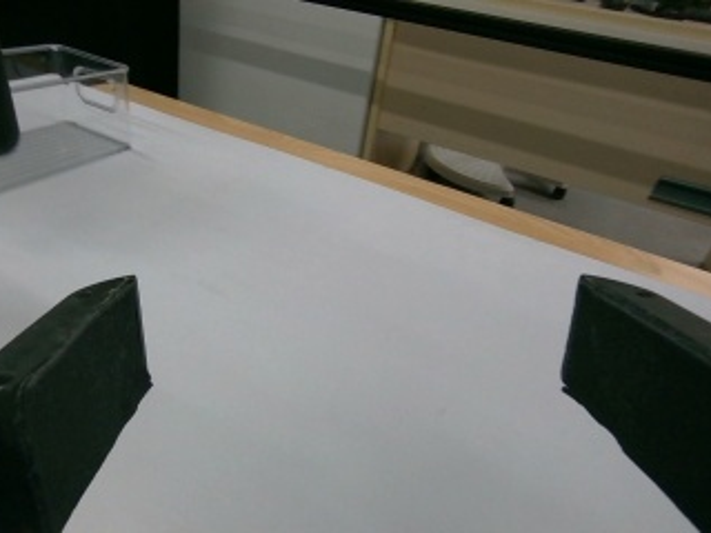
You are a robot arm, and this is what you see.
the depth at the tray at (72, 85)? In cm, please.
around 36.2 cm

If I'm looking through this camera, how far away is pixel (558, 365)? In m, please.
around 0.287 m

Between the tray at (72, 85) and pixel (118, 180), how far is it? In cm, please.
around 8.1 cm

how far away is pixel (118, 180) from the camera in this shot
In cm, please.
around 38.5 cm

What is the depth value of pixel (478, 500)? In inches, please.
around 8.2 in

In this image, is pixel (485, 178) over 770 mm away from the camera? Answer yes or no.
yes

